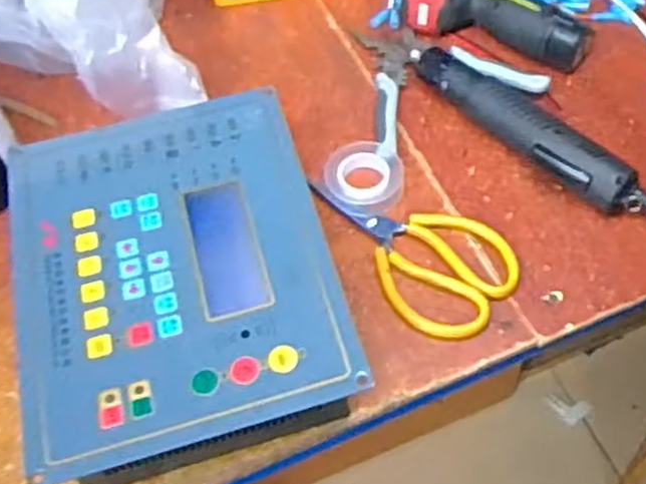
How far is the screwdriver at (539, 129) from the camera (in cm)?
65.5
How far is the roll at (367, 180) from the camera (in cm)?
64.0
